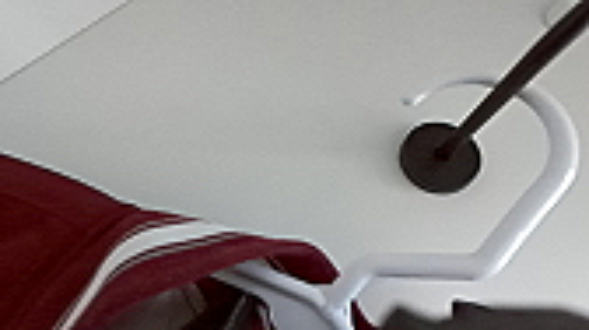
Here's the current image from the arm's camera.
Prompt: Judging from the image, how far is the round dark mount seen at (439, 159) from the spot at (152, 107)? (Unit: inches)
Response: 8.6

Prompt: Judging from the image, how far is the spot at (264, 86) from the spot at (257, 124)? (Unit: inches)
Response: 1.4

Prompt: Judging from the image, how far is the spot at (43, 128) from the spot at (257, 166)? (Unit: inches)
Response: 6.6

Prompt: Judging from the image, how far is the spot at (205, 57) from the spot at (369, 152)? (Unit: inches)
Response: 6.0

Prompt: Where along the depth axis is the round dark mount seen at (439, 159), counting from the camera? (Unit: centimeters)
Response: 22.3

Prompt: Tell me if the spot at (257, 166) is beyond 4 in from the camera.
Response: Yes.

